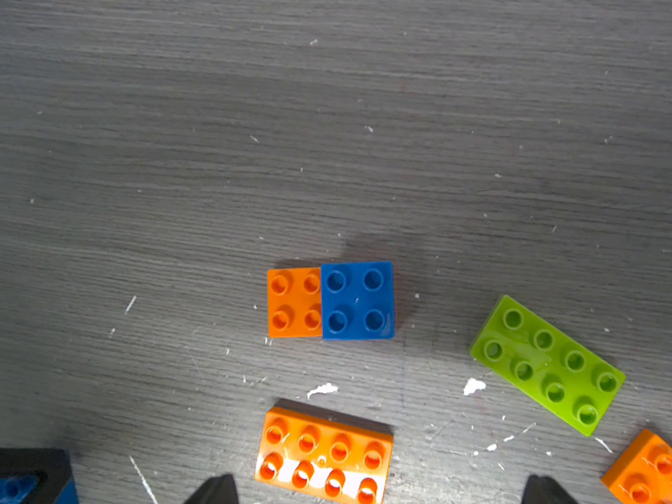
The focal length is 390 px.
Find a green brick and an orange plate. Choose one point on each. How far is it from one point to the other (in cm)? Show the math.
Green brick: at (522, 347), depth ~ 17.9 cm
Orange plate: at (292, 284), depth ~ 19.0 cm
Offset across the image ~ 11.1 cm
Depth offset = 19.0 - 17.9 = 1.1 cm
Total distance = sqrt(offset across the image**2 + depth offset**2) = sqrt(11.1**2 + 1.1**2) = 11.2 cm
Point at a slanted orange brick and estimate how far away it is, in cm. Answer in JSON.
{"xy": [651, 479], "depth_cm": 17.1}
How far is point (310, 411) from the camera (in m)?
0.20
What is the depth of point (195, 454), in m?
0.20
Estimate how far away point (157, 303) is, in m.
0.21
